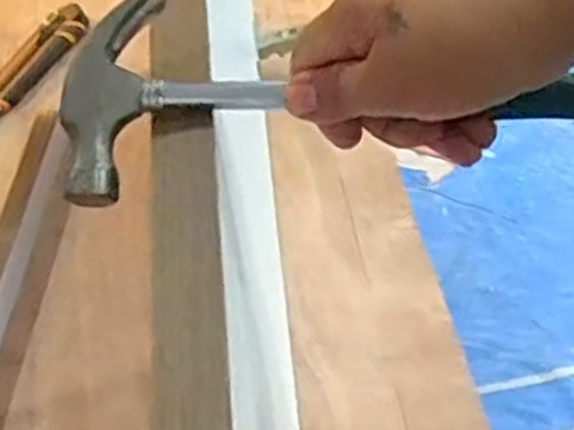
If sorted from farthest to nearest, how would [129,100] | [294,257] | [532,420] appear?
[532,420] > [294,257] > [129,100]

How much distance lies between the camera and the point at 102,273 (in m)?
0.71

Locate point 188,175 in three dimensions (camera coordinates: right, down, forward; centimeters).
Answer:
(-4.3, -1.7, 36.1)

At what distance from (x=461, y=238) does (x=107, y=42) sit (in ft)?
4.16

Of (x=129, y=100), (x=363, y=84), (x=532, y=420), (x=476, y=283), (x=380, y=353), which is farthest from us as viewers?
(x=476, y=283)

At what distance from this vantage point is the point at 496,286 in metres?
1.54

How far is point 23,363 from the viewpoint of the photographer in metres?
0.68

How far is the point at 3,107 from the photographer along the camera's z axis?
863mm

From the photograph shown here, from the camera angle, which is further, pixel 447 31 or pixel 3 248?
pixel 3 248

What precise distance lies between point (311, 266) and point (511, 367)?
83.5cm

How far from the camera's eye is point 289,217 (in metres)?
0.75

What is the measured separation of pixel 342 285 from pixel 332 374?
0.09 m

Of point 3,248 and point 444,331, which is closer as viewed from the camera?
point 444,331

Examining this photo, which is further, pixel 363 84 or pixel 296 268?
pixel 296 268

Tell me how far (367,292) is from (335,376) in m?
0.09

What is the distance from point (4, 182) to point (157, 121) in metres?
0.49

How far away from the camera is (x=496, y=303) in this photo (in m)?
1.51

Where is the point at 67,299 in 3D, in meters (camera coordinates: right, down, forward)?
(-0.184, 0.071, 0.704)

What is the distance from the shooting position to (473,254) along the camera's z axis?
1567 mm

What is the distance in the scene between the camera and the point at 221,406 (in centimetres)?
29.3

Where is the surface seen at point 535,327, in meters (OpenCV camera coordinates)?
(0.450, 0.203, 1.469)

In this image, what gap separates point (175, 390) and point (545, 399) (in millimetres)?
1198

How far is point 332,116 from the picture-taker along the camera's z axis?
1.182 ft
